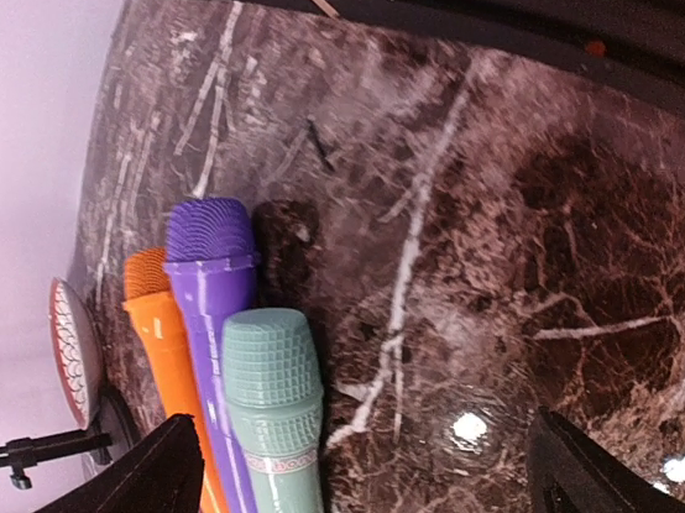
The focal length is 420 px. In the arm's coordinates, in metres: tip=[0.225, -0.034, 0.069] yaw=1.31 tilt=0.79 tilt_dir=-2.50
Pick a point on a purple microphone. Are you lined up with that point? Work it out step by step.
Purple microphone: pixel (210, 250)
Going straight down, the gripper lands at: (474, 371)
Error right in the picture ~ -0.110 m
Error up in the picture ~ 0.043 m
Picture right, in the arm's axes = (cos(yaw), sin(yaw)) = (cos(1.31), sin(1.31)) = (0.258, 0.966)
Picture up, in the arm's axes = (-sin(yaw), cos(yaw)) = (-0.966, 0.258)
Move = error right * picture right + error up * picture up = -0.110 * (0.258, 0.966) + 0.043 * (-0.966, 0.258) = (-0.070, -0.095) m
Target = tip + move = (0.225, -0.034) + (-0.070, -0.095) = (0.155, -0.129) m
Length of the move = sqrt((-0.070)**2 + (-0.095)**2) = 0.118 m
Lined up (within 0.02 m)? 0.118 >= 0.02, so no
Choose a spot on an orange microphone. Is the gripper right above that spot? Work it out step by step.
Orange microphone: pixel (153, 309)
Going straight down, the gripper lands at: (474, 371)
Error right in the picture ~ -0.179 m
Error up in the picture ~ 0.006 m
Picture right, in the arm's axes = (cos(yaw), sin(yaw)) = (cos(1.31), sin(1.31)) = (0.258, 0.966)
Picture up, in the arm's axes = (-sin(yaw), cos(yaw)) = (-0.966, 0.258)
Move = error right * picture right + error up * picture up = -0.179 * (0.258, 0.966) + 0.006 * (-0.966, 0.258) = (-0.052, -0.171) m
Target = tip + move = (0.225, -0.034) + (-0.052, -0.171) = (0.173, -0.205) m
Length of the move = sqrt((-0.052)**2 + (-0.171)**2) = 0.179 m
Lined up (within 0.02 m)? 0.179 >= 0.02, so no
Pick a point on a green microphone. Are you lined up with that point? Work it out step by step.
Green microphone: pixel (268, 355)
Going straight down, the gripper lands at: (474, 371)
Error right in the picture ~ -0.072 m
Error up in the picture ~ 0.002 m
Picture right, in the arm's axes = (cos(yaw), sin(yaw)) = (cos(1.31), sin(1.31)) = (0.258, 0.966)
Picture up, in the arm's axes = (-sin(yaw), cos(yaw)) = (-0.966, 0.258)
Move = error right * picture right + error up * picture up = -0.072 * (0.258, 0.966) + 0.002 * (-0.966, 0.258) = (-0.021, -0.069) m
Target = tip + move = (0.225, -0.034) + (-0.021, -0.069) = (0.204, -0.103) m
Length of the move = sqrt((-0.021)**2 + (-0.069)**2) = 0.072 m
Lined up (within 0.02 m)? 0.072 >= 0.02, so no
